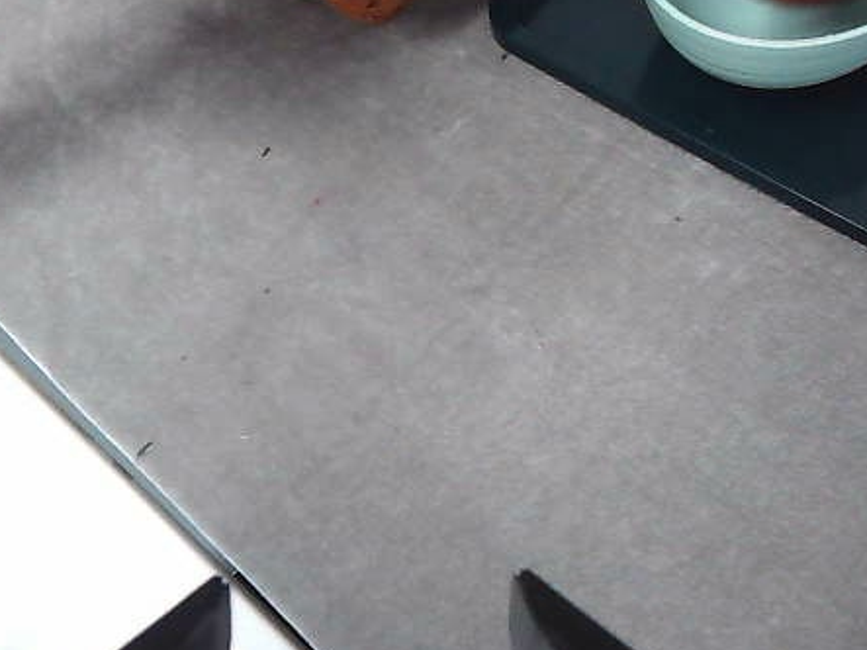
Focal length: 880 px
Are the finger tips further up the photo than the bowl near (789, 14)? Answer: no
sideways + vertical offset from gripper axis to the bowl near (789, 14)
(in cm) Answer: 17.8 centimeters to the right and 8.6 centimeters up
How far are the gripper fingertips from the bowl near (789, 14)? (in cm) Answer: 36.0 centimeters
